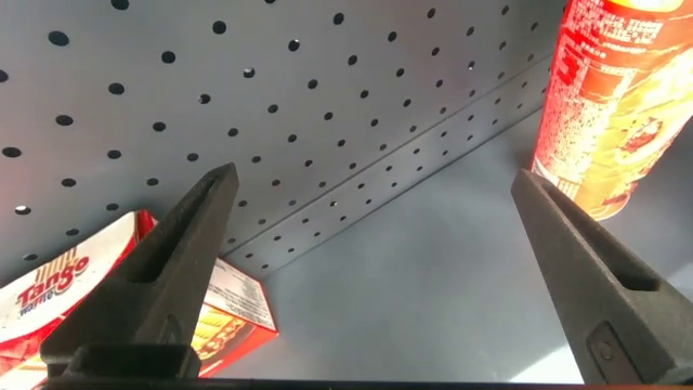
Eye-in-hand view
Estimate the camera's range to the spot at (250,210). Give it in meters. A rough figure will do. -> Looks like 0.24 m.
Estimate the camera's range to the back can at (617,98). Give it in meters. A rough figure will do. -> Looks like 0.16 m.
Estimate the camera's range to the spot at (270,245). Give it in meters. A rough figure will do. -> Looks like 0.27 m.
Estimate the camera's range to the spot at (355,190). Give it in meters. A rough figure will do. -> Looks like 0.27 m.
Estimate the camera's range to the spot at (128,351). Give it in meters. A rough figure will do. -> Looks like 0.06 m.
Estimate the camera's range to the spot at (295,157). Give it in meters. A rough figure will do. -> Looks like 0.22 m.
